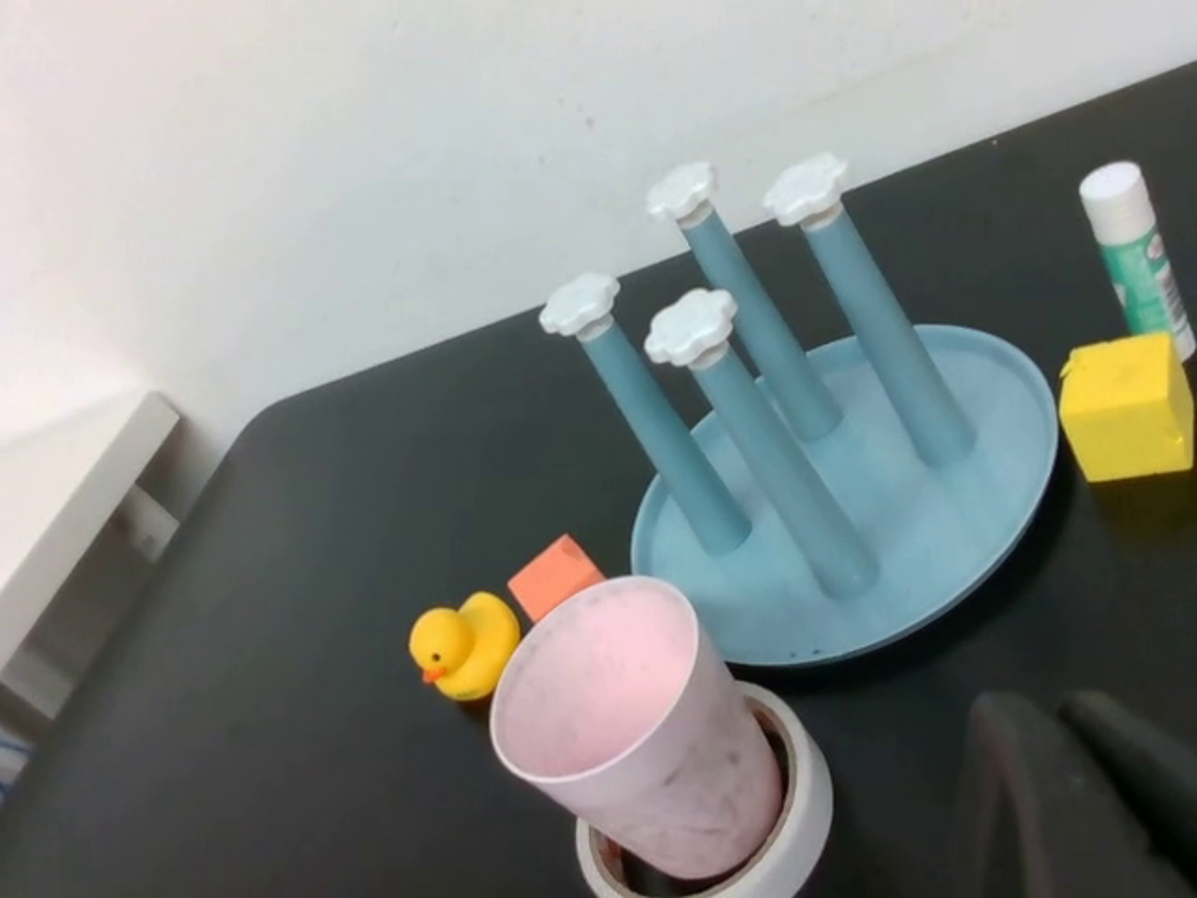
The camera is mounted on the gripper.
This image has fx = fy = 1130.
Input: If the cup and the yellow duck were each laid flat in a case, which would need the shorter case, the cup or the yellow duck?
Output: The yellow duck
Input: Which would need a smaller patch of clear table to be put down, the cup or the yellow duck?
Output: The yellow duck
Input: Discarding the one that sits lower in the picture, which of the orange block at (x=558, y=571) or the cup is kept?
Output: The orange block
